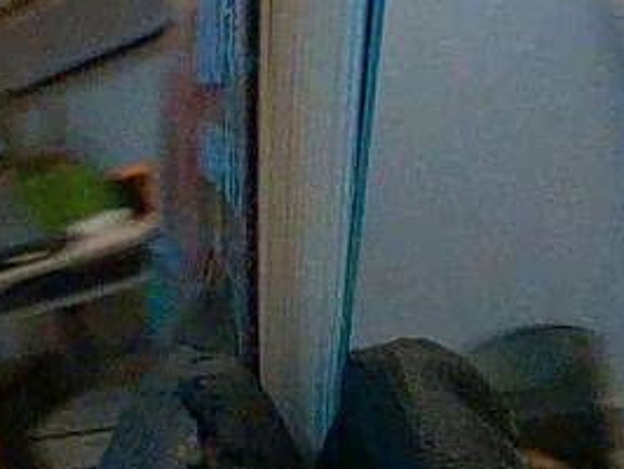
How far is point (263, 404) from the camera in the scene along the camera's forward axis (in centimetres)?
7.7

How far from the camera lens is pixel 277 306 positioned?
7.6cm

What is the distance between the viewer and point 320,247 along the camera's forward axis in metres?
0.07

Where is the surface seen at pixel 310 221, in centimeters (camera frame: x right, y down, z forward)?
(0.0, -0.1, 7.4)

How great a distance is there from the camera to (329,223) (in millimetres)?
74

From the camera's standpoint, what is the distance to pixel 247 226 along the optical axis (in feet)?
0.25

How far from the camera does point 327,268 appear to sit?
0.07 m

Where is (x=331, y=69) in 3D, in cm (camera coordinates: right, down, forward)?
(0.1, -1.2, 7.1)

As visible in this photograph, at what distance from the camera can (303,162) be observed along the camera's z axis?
0.07m

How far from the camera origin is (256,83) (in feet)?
0.23

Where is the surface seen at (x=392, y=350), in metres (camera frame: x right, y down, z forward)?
(0.007, 0.010, 0.084)

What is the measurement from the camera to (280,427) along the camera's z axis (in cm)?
7.7
